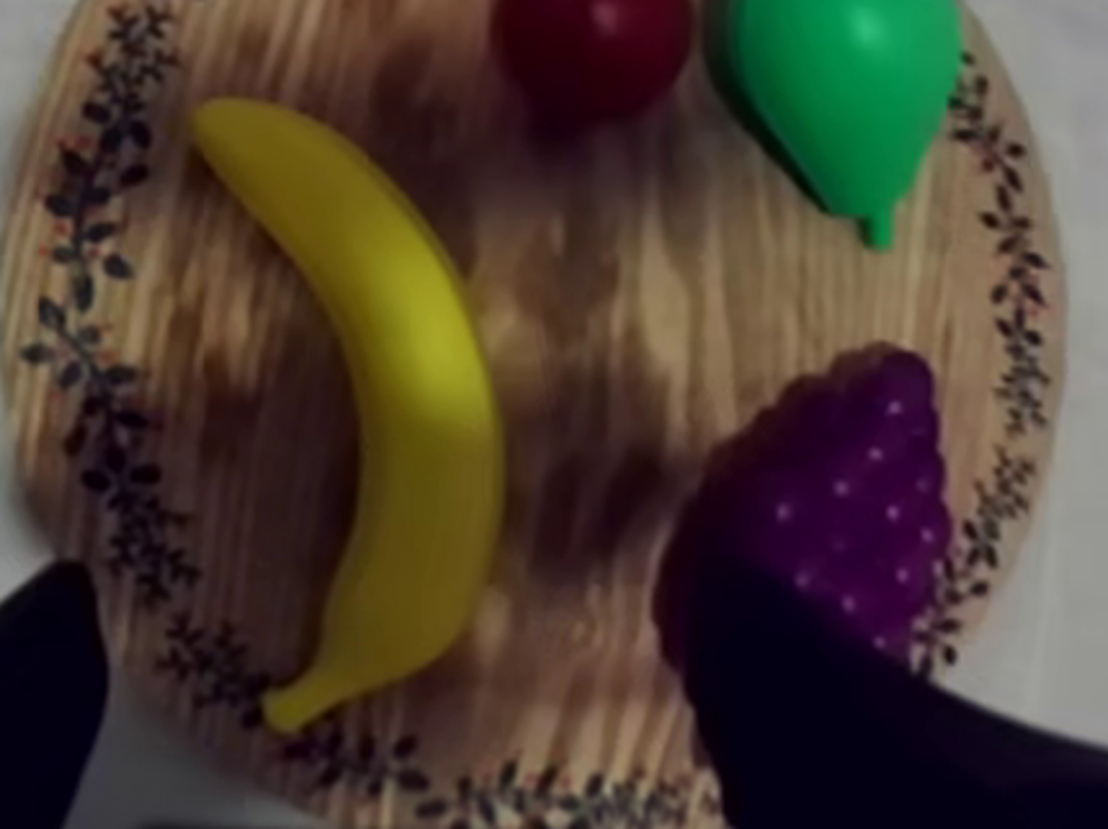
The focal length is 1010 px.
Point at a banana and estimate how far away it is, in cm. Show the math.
Position in the image: (408, 415)
Edge pixels: (326, 126), (395, 681)
Size in pixels = √((395 - 326)² + (681 - 126)²) = 559 px
Physical size ≈ 12.5 cm
Depth = focal length · physical size / size in pixels = 1010 · 12.5 / 559 = 22.6 cm
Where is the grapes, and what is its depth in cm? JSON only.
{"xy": [843, 493], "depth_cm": 21.9}
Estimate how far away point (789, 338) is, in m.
0.260
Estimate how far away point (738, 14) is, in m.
0.220
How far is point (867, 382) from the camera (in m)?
0.235
